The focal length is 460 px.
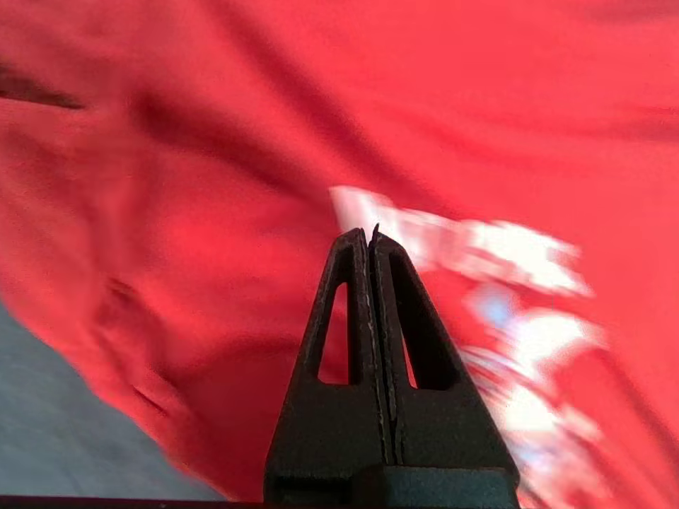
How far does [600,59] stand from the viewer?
0.192 m

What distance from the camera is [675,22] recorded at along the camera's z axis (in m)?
0.205

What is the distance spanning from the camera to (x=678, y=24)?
20.6 cm

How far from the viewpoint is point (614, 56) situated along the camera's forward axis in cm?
19.5
